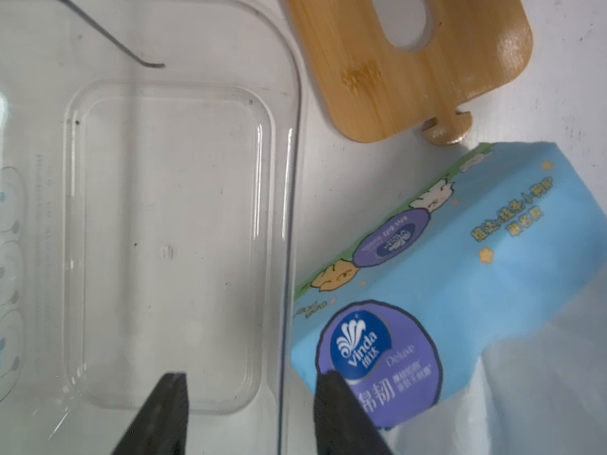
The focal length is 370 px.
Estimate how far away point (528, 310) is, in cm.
13.7
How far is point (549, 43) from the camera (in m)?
0.201
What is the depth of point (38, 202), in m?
0.209
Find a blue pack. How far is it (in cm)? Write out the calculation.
Location: (500, 242)
Endpoints: (297, 369), (591, 196)
Span in the image = sqrt((591 - 297)^2 + (369 - 196)^2) = 341 px
Real span ≈ 12.3 cm
Depth = focal length * real span / span in the image = 370 * 12.3 / 341 = 13.3 cm
